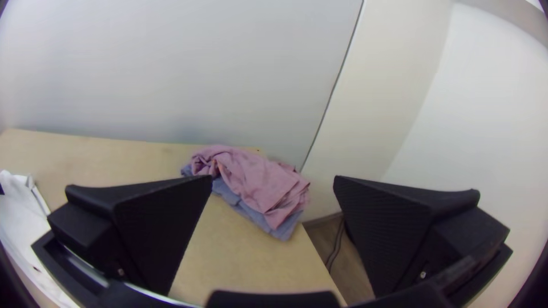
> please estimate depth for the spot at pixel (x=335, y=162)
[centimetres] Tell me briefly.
The distance from the camera to the spot at pixel (x=335, y=162) is 103.4 cm.
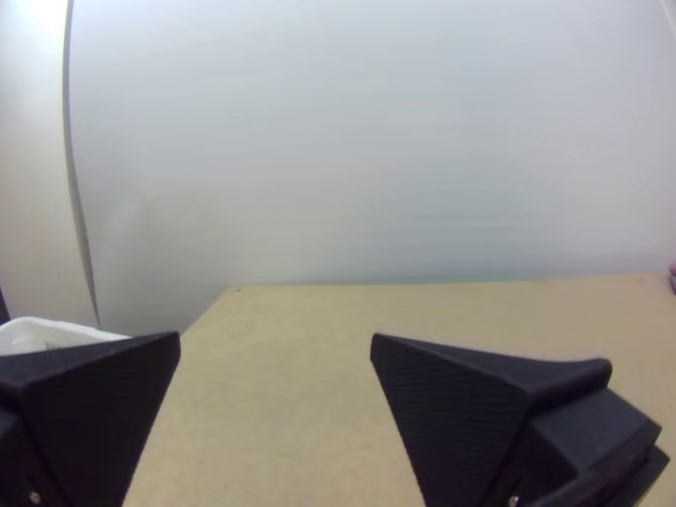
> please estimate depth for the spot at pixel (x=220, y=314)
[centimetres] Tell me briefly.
The distance from the camera to the spot at pixel (x=220, y=314) is 39.2 cm.
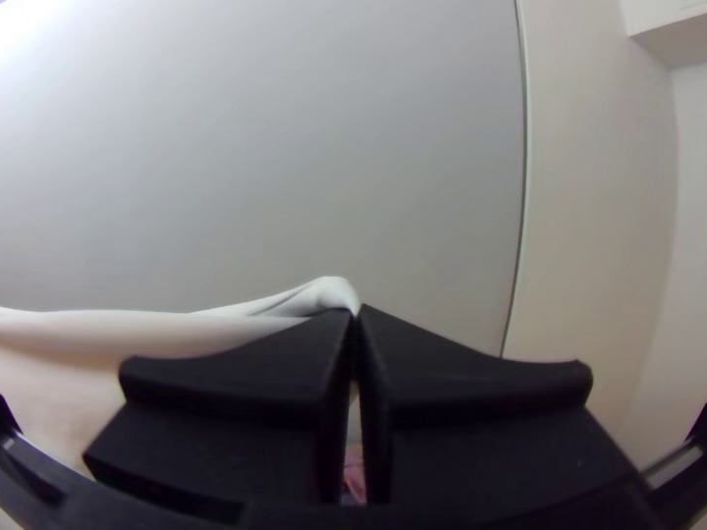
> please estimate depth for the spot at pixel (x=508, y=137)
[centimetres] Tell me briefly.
The distance from the camera to the spot at pixel (x=508, y=137) is 71.3 cm.
